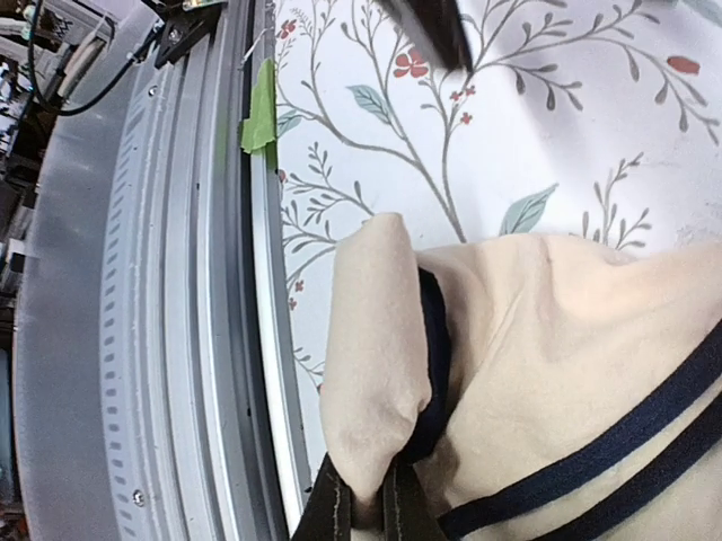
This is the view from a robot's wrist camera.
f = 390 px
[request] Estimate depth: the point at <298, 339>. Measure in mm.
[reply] 129 mm.
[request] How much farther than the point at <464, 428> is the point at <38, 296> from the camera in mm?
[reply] 251 mm.
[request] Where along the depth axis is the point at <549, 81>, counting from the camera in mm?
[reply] 101 mm.
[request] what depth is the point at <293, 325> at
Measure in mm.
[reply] 131 mm.
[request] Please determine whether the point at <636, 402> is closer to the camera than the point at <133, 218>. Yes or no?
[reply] Yes.
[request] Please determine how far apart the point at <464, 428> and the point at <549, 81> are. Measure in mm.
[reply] 105 mm.
